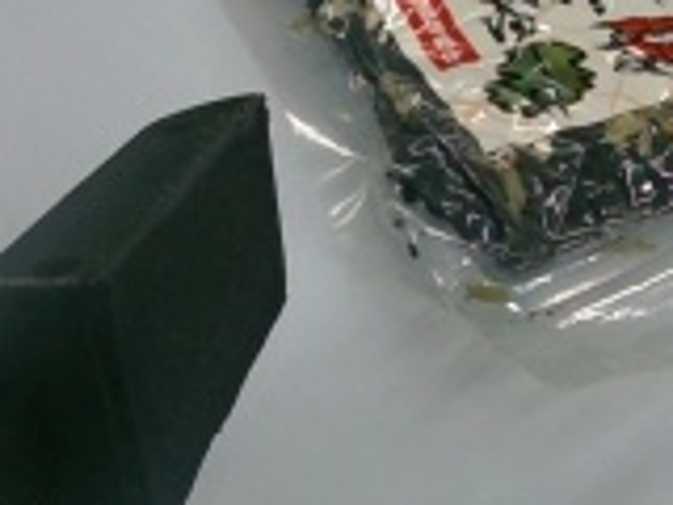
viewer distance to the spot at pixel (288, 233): 238 mm
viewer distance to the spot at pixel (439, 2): 266 mm
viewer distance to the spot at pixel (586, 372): 203 mm
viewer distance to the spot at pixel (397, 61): 252 mm
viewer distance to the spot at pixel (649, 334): 208 mm
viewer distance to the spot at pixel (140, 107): 272 mm
